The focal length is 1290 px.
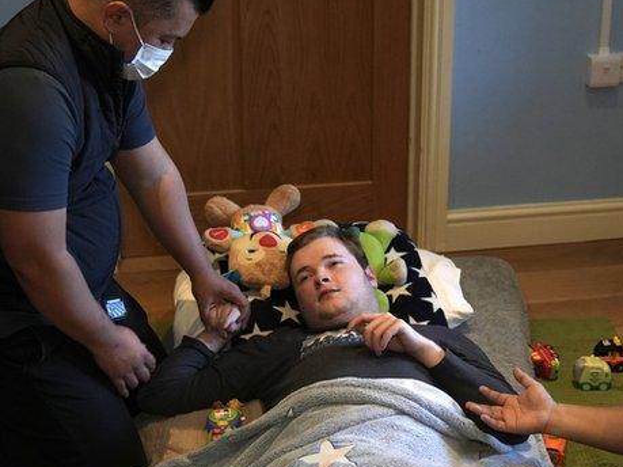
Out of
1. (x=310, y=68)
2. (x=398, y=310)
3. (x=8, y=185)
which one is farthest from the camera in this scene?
(x=310, y=68)

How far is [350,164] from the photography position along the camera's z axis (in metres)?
3.54

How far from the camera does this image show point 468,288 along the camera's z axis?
3.07 metres

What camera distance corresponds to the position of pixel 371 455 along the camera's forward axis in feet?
6.73

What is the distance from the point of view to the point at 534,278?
3.44 m

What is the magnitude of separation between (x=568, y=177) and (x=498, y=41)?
1.50 ft

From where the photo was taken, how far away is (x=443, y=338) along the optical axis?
2455mm

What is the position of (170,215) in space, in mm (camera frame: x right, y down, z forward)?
(-281, -36, 2611)

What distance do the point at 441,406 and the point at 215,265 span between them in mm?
892

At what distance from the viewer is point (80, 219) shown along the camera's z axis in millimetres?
2437

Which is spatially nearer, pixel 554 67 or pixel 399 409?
pixel 399 409

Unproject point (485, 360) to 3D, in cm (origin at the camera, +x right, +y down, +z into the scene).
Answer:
(33, 24, 246)

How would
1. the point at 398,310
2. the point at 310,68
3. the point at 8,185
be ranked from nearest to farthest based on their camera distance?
the point at 8,185 → the point at 398,310 → the point at 310,68

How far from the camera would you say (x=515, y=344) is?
9.25ft

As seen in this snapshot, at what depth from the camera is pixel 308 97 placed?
135 inches

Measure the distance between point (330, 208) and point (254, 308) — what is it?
926 millimetres

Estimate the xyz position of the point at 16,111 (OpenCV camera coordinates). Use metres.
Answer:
(-0.47, -0.20, 2.12)

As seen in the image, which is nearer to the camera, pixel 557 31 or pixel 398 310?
pixel 398 310

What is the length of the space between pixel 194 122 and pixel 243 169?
0.62 feet

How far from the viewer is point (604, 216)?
12.0 feet

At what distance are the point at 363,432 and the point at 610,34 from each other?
172 cm

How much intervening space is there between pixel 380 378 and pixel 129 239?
1421 mm

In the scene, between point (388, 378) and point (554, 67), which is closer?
point (388, 378)
